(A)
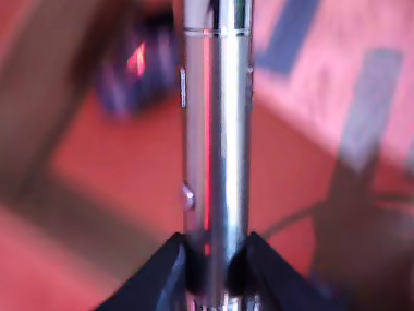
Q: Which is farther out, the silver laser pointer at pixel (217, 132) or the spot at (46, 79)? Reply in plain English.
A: The spot at (46, 79) is further away.
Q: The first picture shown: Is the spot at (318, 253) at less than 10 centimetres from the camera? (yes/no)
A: no
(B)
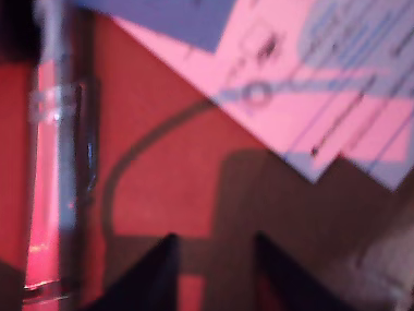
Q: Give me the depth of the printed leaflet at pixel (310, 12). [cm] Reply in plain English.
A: The depth is 16.7 centimetres.
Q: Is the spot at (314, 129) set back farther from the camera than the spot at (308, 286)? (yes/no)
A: yes
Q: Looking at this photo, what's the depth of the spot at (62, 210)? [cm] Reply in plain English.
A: 16.7 centimetres or so.
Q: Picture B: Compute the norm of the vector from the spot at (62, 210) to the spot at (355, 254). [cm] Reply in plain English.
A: It comes to 9.9 centimetres.
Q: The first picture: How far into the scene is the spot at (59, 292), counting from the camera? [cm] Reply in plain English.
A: I'd say 26.4 centimetres.
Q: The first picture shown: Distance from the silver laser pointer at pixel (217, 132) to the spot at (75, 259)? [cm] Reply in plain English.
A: About 18.0 centimetres.
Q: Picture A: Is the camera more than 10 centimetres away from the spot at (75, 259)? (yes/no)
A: yes
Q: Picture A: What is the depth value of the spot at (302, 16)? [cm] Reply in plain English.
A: Approximately 27.1 centimetres.
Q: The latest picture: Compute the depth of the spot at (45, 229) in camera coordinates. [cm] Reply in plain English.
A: Somewhere near 16.6 centimetres.
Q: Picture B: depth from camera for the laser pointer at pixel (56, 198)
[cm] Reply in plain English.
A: 16.6 centimetres, roughly.
